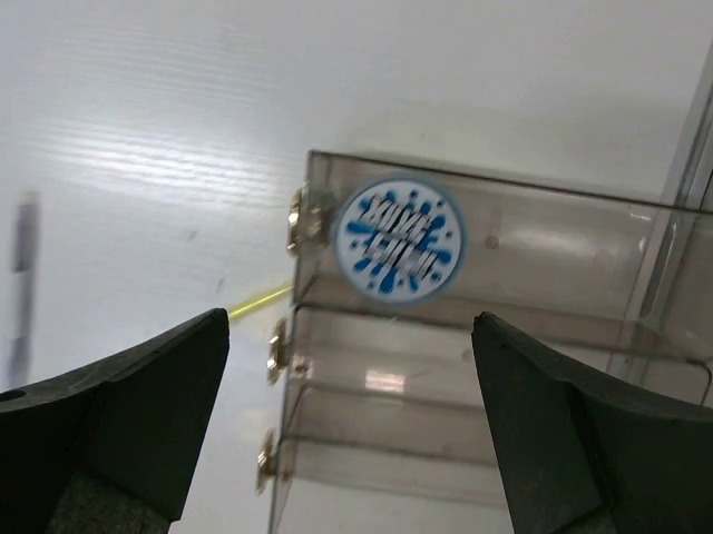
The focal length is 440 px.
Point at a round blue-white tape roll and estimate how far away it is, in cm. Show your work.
Pixel: (399, 239)
Endpoints: (337, 261), (462, 219)
Apparent size = √((462 - 337)² + (261 - 219)²) = 132 px
True size ≈ 6.2 cm
Depth = focal length · true size / apparent size = 440 · 6.2 / 132 = 20.7 cm
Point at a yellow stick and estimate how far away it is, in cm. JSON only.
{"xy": [248, 306], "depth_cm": 29.3}
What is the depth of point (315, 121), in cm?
26.5
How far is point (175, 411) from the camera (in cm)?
10.9
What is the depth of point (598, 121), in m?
0.259
